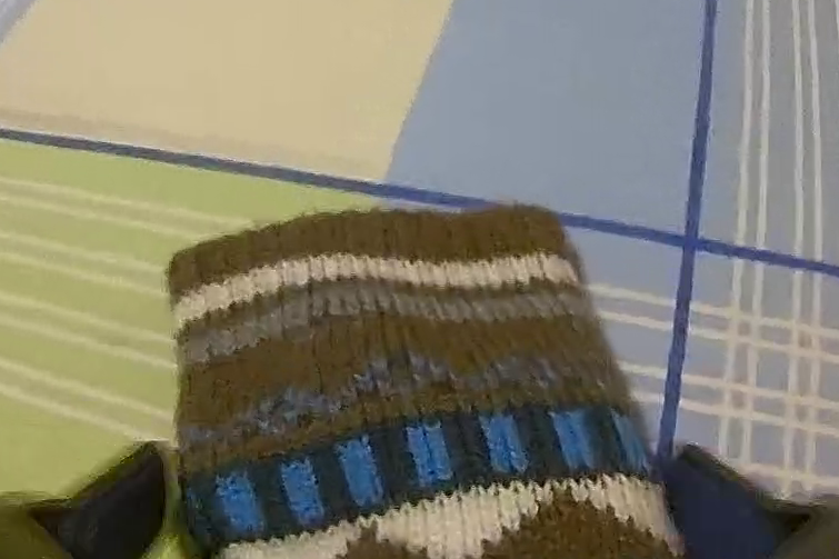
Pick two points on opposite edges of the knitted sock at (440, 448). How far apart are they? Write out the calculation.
Physical span ≈ 7.7 cm
Edges: (180, 463), (643, 437)
Span in the image = √((643 - 180)² + (463 - 437)²) = 464 px
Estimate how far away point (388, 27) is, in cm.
23.9
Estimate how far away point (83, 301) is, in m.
0.195
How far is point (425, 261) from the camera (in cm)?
15.3
